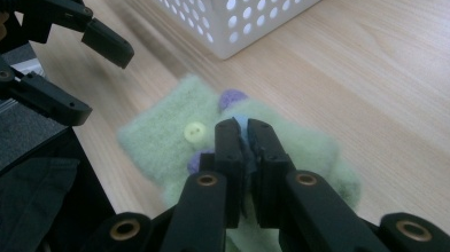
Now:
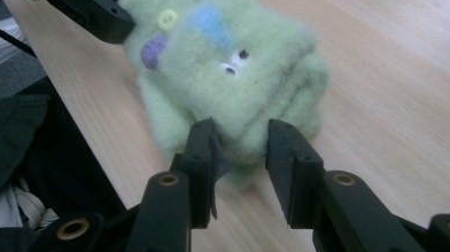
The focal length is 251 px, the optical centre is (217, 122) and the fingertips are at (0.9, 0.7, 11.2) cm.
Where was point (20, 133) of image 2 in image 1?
[49, 198]
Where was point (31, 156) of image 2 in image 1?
[58, 224]
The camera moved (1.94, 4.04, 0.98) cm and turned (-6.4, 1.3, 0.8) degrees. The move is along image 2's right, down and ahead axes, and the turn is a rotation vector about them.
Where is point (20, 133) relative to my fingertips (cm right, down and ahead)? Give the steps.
Same point in image 1: (49, 198)
Lens distortion: small
Corrected for the turn = (49, 198) rotated by (6.4, -1.3, -0.8) degrees = (46, 172)
Disparity in y = 172 − 133 = 39 px
Pixels from centre = 172 − 122 = 50 px
Depth = (focal length × move down − pixels from centre × move ahead) / disparity = (251 × 4.04 − 50 × 0.98) / 39 = (1014.04 − 49) / 39 = 965.04 / 39 = 24.7 cm
Right of the camera ≈ -19.7 cm
Down from the camera ≈ 1.1 cm
Offset = (right, down, depth) − fingertips = (-19.7, 1.1, 24.7) − (0.9, 0.7, 11.2) = (-20.6, 0.4, 13.5) cm
Between the fingers? no
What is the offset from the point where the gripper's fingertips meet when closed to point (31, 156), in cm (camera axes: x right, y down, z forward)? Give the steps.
Same point in image 1: (58, 224)
Lens distortion: small
Corrected for the turn = (58, 224) rotated by (6.4, -1.3, -0.8) degrees = (57, 196)
Disparity in y = 196 − 156 = 40 px
Pixels from centre = 196 − 122 = 74 px
Depth = (focal length × move down − pixels from centre × move ahead) / disparity = (251 × 4.04 − 74 × 0.98) / 40 = (1014.04 − 72.52) / 40 = 941.52 / 40 = 23.5 cm
Right of the camera ≈ -17.7 cm
Down from the camera ≈ 3.2 cm
Offset = (right, down, depth) − fingertips = (-17.7, 3.2, 23.5) − (0.9, 0.7, 11.2) = (-18.6, 2.5, 12.3) cm
Between the fingers? no
